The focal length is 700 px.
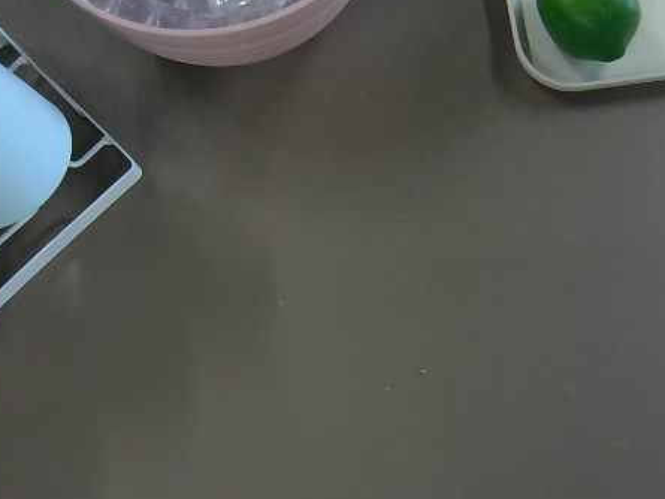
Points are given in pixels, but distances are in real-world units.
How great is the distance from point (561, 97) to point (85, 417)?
13.29 inches

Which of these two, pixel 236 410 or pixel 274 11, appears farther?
pixel 236 410

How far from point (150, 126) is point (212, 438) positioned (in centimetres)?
19.2

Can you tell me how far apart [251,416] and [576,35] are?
11.21 inches

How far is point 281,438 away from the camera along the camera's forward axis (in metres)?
0.386

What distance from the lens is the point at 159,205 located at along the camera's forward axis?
422mm

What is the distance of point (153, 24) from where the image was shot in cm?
37.5

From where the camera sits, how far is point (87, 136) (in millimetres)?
426

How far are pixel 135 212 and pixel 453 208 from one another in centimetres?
19.0

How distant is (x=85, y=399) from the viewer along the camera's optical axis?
39.8 centimetres

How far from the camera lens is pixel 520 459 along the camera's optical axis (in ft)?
1.232

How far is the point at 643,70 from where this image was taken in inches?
16.63

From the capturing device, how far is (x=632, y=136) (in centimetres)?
41.5

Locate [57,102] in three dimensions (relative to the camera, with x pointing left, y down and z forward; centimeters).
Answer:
(16.6, -8.9, 43.2)

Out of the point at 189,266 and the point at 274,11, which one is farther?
the point at 189,266

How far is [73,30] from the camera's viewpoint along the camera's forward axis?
1.486 ft

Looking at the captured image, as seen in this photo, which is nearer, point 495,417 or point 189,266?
point 495,417

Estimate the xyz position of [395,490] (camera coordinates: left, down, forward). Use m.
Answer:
(-0.034, 0.132, 0.376)

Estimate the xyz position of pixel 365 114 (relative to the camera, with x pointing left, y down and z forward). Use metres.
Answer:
(-0.020, -0.083, 0.428)

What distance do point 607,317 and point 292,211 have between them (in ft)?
0.633

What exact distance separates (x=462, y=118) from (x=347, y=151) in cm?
7.3
